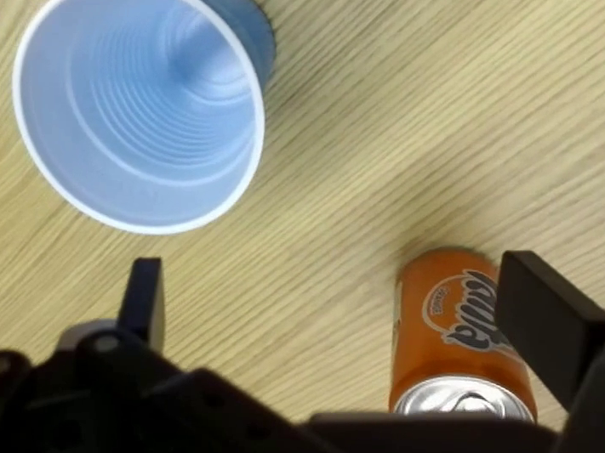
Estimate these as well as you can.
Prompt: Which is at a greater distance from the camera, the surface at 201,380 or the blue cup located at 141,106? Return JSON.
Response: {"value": "blue cup located at 141,106"}

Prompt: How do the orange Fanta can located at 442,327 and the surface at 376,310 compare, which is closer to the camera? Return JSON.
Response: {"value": "orange Fanta can located at 442,327"}

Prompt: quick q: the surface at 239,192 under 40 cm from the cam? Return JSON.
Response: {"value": true}

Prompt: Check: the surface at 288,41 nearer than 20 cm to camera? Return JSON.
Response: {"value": false}

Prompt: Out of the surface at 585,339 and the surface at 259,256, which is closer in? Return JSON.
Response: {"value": "surface at 585,339"}

